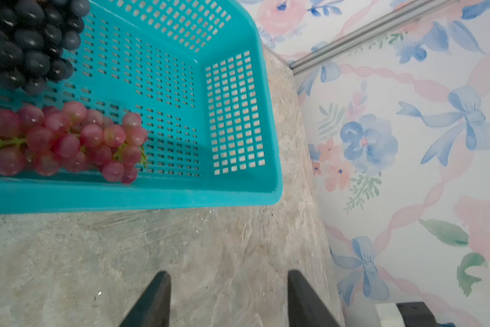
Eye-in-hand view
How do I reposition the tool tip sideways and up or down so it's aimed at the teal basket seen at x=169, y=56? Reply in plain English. Slide 8.9 centimetres left and 1.8 centimetres up.
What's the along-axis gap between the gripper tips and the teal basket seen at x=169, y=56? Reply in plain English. The teal basket seen at x=169, y=56 is 31.6 centimetres ahead.
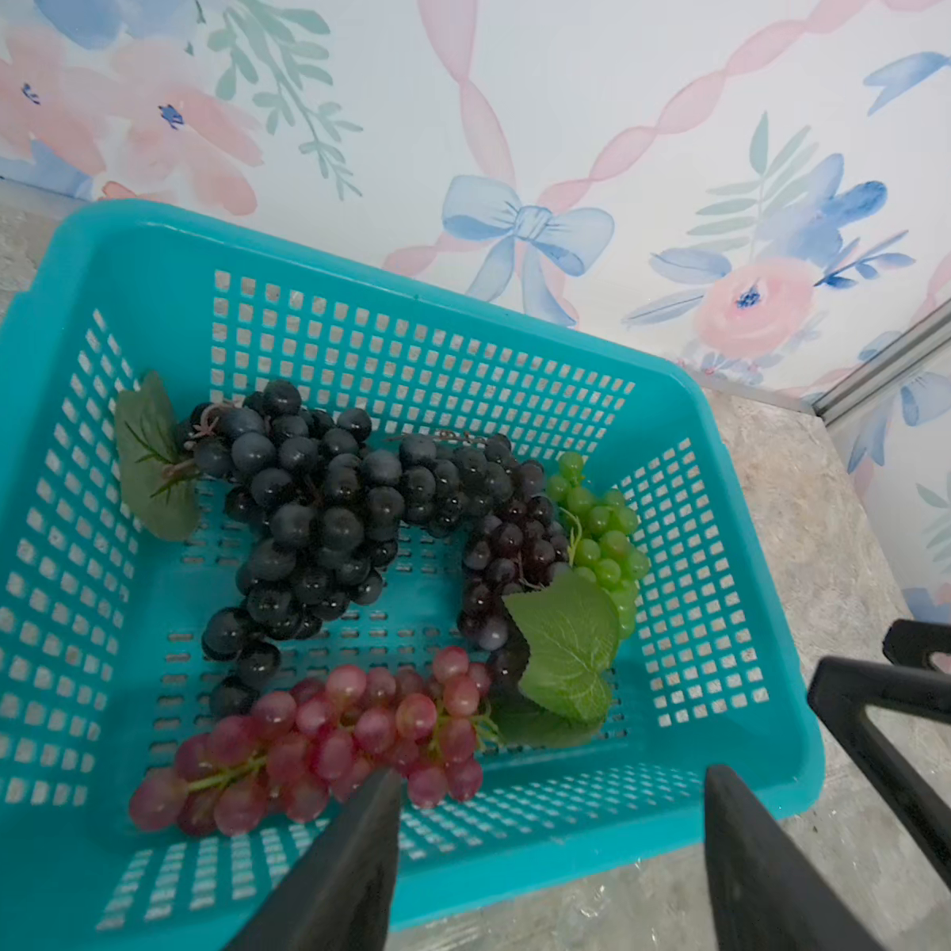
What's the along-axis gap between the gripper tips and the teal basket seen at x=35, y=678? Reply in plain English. The teal basket seen at x=35, y=678 is 6.6 centimetres ahead.
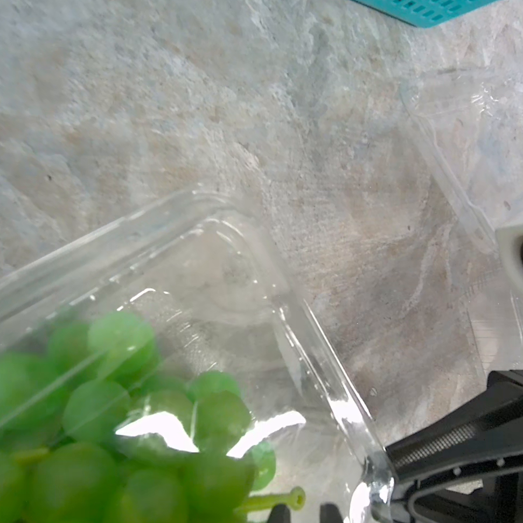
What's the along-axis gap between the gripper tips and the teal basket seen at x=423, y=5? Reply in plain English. The teal basket seen at x=423, y=5 is 23.0 centimetres ahead.
